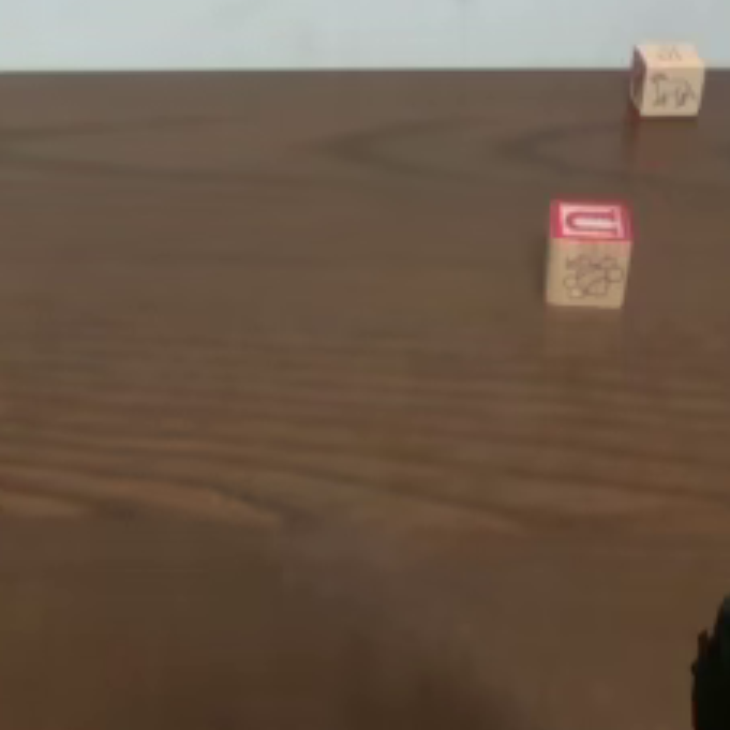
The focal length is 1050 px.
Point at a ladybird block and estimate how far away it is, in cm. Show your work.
Pixel: (586, 223)
Edge pixels: (585, 303), (593, 200)
Size in the image = √((593 - 585)² + (303 - 200)²) = 103 px
Real size ≈ 4.0 cm
Depth = focal length · real size / size in the image = 1050 · 4.0 / 103 = 40.8 cm
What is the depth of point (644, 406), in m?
0.357
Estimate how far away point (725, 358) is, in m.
0.377
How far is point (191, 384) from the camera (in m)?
0.376
